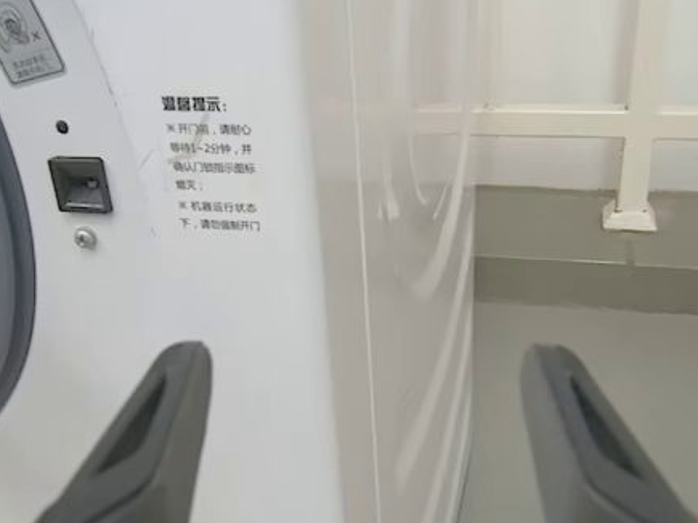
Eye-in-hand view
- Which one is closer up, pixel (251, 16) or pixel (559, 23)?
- pixel (251, 16)
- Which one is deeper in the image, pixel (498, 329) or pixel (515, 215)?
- pixel (515, 215)
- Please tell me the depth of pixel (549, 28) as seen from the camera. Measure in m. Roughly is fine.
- approximately 1.3 meters
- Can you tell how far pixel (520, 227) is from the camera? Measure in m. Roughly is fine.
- approximately 1.3 meters
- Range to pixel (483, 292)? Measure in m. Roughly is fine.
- approximately 1.2 meters
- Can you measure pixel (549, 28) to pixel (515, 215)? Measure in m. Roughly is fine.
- approximately 0.3 meters
